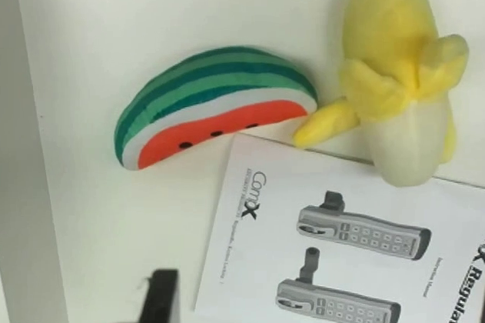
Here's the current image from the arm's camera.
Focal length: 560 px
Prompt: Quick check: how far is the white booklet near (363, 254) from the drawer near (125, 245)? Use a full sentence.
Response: From the white booklet to the drawer it is 18.0 centimetres.

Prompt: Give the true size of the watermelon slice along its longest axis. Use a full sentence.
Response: The span of the watermelon slice along its longest direction is 12.1 centimetres.

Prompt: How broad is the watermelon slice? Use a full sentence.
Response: Width-wise, the watermelon slice comes in at 5.3 centimetres.

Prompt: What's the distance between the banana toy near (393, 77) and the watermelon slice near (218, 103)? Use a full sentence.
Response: The distance from the banana toy to the watermelon slice is 10.0 centimetres.

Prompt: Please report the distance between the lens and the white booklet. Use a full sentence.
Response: In this image, the depth of the white booklet is roughly 41.8 centimetres.

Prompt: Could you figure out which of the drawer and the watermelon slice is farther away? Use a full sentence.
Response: Given the drawer and the watermelon slice, the farther one from the lens is the drawer.

